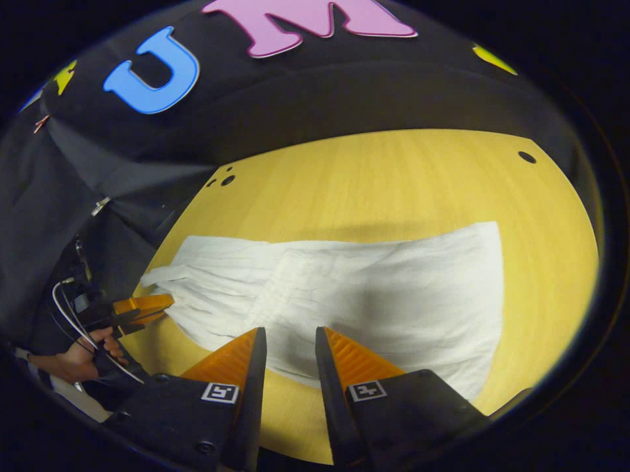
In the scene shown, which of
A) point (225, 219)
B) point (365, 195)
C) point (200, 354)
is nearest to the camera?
point (200, 354)

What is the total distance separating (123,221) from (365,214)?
1.027 m

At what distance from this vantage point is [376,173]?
1.322 feet

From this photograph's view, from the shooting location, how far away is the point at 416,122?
1.478ft

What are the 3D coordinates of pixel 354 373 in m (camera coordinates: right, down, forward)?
(0.023, 0.079, 0.085)

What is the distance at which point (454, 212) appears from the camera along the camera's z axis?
27.9 cm

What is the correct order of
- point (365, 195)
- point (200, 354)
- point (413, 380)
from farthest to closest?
1. point (365, 195)
2. point (200, 354)
3. point (413, 380)

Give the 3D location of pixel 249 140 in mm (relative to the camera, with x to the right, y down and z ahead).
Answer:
(-198, -350, 589)

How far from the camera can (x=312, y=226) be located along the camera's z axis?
37.8cm

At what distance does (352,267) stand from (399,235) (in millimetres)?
104

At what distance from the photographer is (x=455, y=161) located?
0.340m

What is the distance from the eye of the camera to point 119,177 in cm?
56.4

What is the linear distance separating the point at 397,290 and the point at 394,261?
41 mm

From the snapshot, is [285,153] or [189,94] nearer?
[189,94]

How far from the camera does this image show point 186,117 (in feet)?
1.503

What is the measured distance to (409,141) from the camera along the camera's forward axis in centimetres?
43.9

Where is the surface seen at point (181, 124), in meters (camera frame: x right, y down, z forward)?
(-0.408, -0.416, 0.482)

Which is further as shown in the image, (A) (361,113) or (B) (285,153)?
(B) (285,153)

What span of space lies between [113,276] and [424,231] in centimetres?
110.9

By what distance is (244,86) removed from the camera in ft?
1.263

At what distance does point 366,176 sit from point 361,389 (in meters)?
0.410

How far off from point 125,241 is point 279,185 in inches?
32.17

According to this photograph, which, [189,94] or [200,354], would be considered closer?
[200,354]
